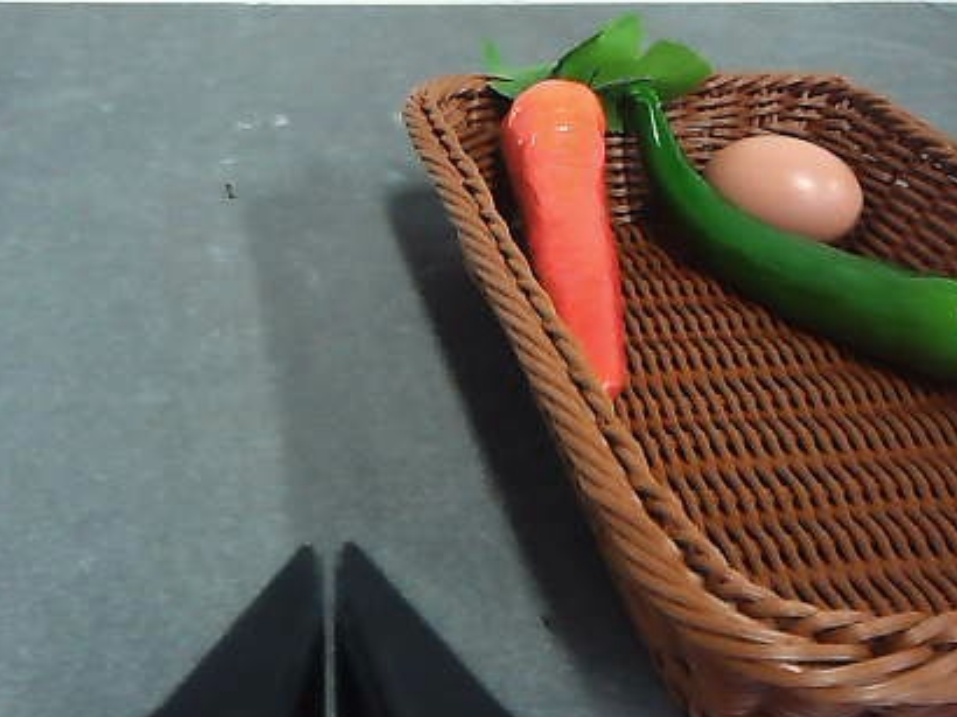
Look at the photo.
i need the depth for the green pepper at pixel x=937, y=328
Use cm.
32.7
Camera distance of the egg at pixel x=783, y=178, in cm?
40.3
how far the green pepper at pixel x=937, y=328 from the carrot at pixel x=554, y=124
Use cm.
14.2
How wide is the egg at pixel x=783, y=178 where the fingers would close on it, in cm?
5.6
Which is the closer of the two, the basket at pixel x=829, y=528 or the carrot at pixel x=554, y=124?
basket
